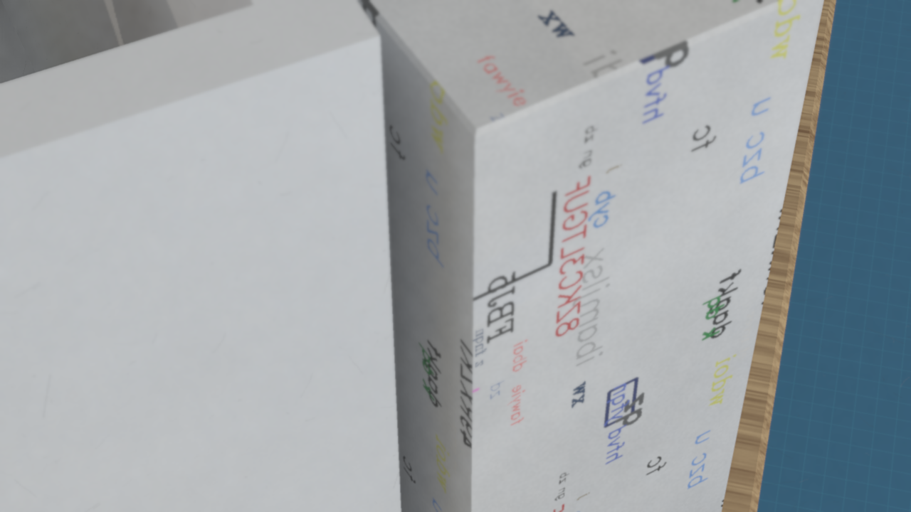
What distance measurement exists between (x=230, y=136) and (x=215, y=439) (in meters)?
0.071

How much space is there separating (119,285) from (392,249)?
69mm

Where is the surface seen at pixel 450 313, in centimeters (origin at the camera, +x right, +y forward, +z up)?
(-0.1, 31.8, -1.0)

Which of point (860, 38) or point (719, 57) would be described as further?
point (860, 38)

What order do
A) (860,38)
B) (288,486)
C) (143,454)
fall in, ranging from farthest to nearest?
1. (860,38)
2. (288,486)
3. (143,454)

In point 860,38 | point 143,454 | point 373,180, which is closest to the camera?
point 373,180

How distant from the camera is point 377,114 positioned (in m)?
0.275

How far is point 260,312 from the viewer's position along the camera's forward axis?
0.296 meters

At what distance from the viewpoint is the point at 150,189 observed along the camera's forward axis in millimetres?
265

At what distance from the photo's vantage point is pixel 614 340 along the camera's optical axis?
1.112ft

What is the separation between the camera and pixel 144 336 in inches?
11.33

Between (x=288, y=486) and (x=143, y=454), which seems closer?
(x=143, y=454)

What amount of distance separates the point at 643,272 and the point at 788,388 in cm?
98.3

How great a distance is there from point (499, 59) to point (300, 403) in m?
0.073

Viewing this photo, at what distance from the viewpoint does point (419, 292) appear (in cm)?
32.9

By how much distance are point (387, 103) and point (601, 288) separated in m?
0.052

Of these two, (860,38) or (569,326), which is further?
(860,38)

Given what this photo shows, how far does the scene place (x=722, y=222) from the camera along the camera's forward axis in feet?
1.085

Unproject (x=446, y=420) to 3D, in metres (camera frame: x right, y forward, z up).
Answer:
(-0.002, 0.345, -0.031)

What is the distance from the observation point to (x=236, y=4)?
0.278 meters

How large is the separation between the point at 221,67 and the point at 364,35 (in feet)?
0.069

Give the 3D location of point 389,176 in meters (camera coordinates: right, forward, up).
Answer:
(-0.011, 0.318, 0.014)

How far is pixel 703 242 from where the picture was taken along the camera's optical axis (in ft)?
1.088
